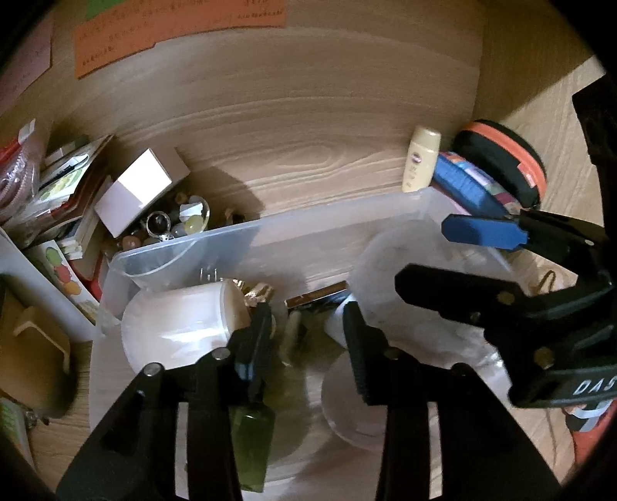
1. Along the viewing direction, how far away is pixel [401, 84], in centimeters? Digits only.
22.1
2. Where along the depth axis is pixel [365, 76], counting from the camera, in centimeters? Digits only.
20.5
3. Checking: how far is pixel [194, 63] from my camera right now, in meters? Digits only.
0.142
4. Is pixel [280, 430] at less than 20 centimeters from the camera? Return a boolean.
true
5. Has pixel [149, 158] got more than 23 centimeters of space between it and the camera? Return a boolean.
false
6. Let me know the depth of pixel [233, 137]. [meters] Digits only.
0.208
